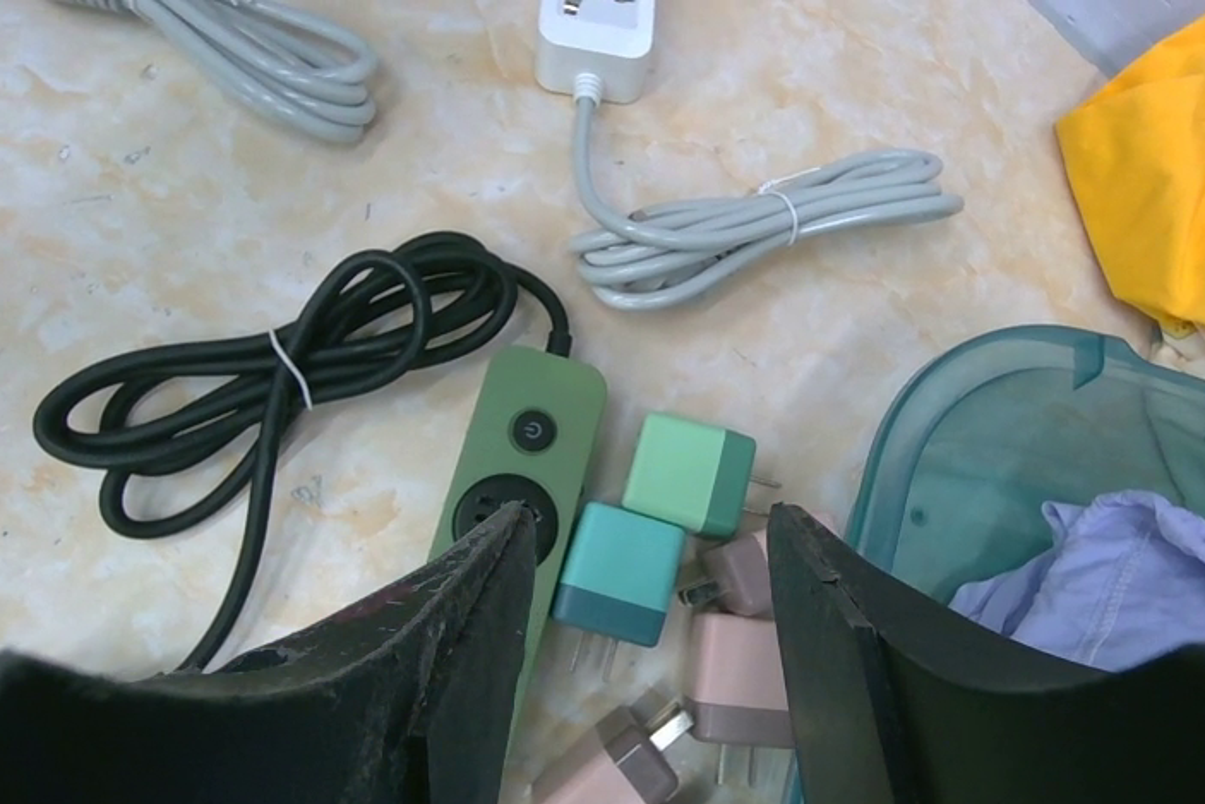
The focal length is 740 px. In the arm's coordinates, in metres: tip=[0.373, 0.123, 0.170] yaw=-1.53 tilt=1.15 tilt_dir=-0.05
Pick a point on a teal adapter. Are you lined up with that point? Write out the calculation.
Teal adapter: at (628, 547)
Where the gripper would land, going straight down: (590, 564)
Error right in the image: about 0.013 m
Error up in the image: about 0.006 m
Image right, in the arm's axes = (cos(yaw), sin(yaw)) = (cos(-1.53), sin(-1.53)) = (0.041, -0.999)
Image up, in the arm's axes = (-sin(yaw), cos(yaw)) = (0.999, 0.041)
Move = error right * image right + error up * image up = 0.013 * (0.041, -0.999) + 0.006 * (0.999, 0.041) = (0.007, -0.013) m
Goal = tip + move = (0.373, 0.123) + (0.007, -0.013) = (0.380, 0.110) m
Length of the move = sqrt(0.007^2 + (-0.013)^2) = 0.015 m
Lined up (within 0.02 m)? 0.015 < 0.02, so yes
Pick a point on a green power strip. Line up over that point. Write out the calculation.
Green power strip: at (532, 438)
Where the gripper would land, going straight down: (590, 564)
Error right in the image: about -0.023 m
Error up in the image: about 0.045 m
Image right, in the arm's axes = (cos(yaw), sin(yaw)) = (cos(-1.53), sin(-1.53)) = (0.041, -0.999)
Image up, in the arm's axes = (-sin(yaw), cos(yaw)) = (0.999, 0.041)
Move = error right * image right + error up * image up = -0.023 * (0.041, -0.999) + 0.045 * (0.999, 0.041) = (0.044, 0.025) m
Goal = tip + move = (0.373, 0.123) + (0.044, 0.025) = (0.417, 0.148) m
Length of the move = sqrt(0.044^2 + 0.025^2) = 0.051 m
Lined up to begin with (within 0.02 m)? 0.051 >= 0.02, so no
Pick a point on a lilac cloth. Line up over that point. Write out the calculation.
Lilac cloth: at (1142, 587)
Where the gripper would land, going straight down: (590, 564)
Error right in the image: about 0.199 m
Error up in the image: about -0.008 m
Image right, in the arm's axes = (cos(yaw), sin(yaw)) = (cos(-1.53), sin(-1.53)) = (0.041, -0.999)
Image up, in the arm's axes = (-sin(yaw), cos(yaw)) = (0.999, 0.041)
Move = error right * image right + error up * image up = 0.199 * (0.041, -0.999) + (-0.008) * (0.999, 0.041) = (0.000, -0.199) m
Goal = tip + move = (0.373, 0.123) + (0.000, -0.199) = (0.373, -0.076) m
Length of the move = sqrt(0.000^2 + (-0.199)^2) = 0.199 m
Lined up to begin with (within 0.02 m)? 0.199 >= 0.02, so no
